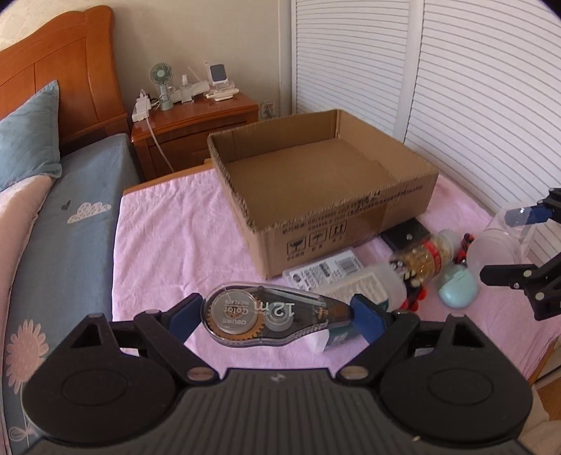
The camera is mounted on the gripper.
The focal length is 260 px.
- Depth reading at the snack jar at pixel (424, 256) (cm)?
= 23.6
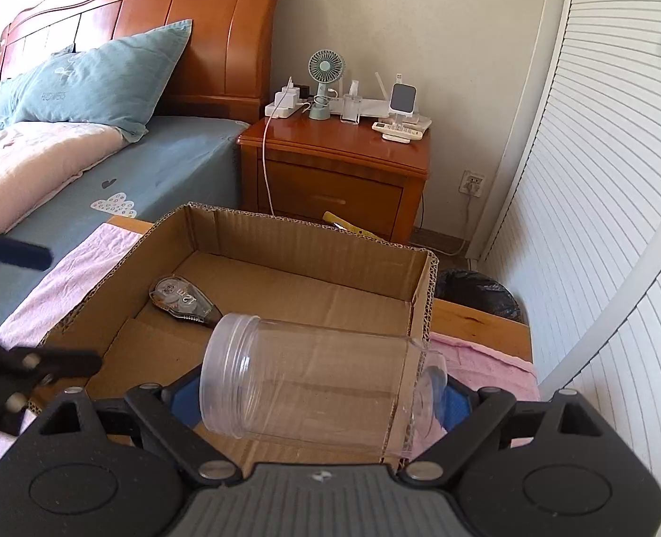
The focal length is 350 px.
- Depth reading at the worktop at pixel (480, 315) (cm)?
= 35.1
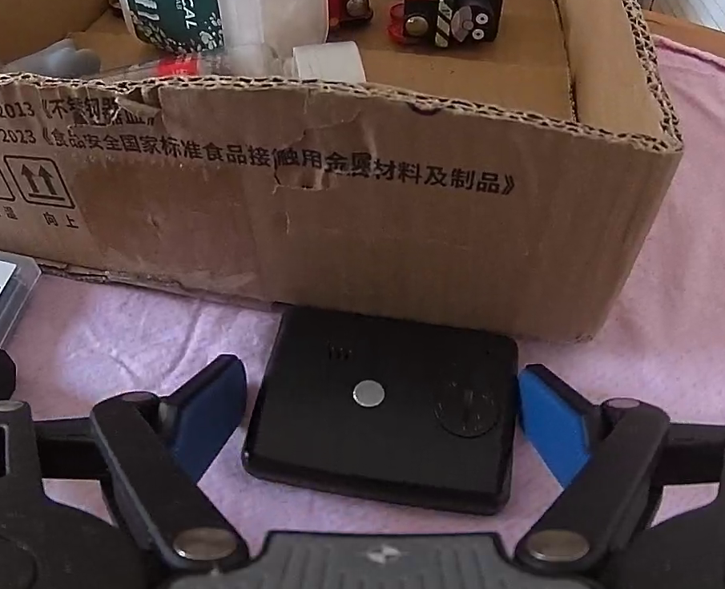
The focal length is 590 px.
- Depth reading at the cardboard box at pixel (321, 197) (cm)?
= 13.6
